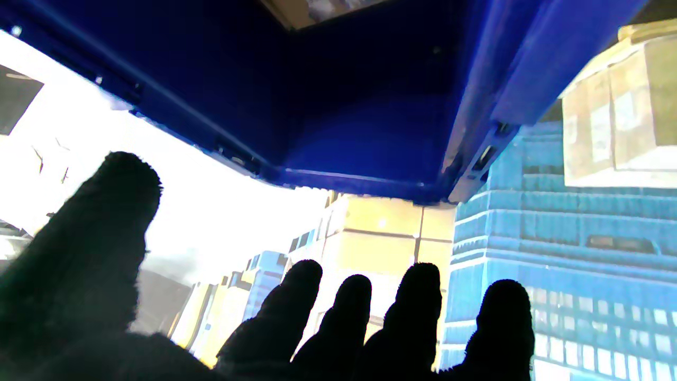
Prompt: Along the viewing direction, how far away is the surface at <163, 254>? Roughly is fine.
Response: 510 millimetres

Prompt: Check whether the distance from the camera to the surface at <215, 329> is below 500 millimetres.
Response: yes

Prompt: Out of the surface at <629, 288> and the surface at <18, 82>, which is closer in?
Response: the surface at <629, 288>

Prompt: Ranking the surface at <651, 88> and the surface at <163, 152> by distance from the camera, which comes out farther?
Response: the surface at <163, 152>

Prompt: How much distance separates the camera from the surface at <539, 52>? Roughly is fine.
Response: 69 millimetres

